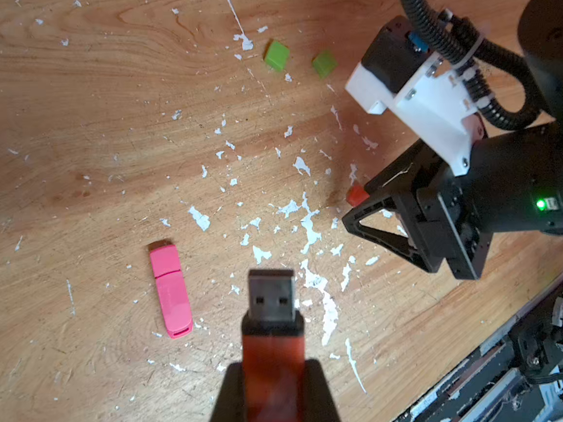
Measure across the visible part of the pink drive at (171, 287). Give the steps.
Physical size ≈ 6.3 cm
Opposite edges: (161, 242), (182, 336)
Apparent size = √((182 - 161)² + (336 - 242)²) = 96 px
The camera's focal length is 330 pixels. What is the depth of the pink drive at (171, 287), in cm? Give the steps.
Depth = focal length · physical size / apparent size = 330 · 6.3 / 96 = 21.7 cm
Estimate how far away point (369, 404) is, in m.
0.296
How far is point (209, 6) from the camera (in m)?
0.262
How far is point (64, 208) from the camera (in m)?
0.211
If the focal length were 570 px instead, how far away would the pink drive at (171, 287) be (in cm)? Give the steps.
Depth = focal length · physical size / apparent size = 570 · 6.3 / 96 = 37.4 cm
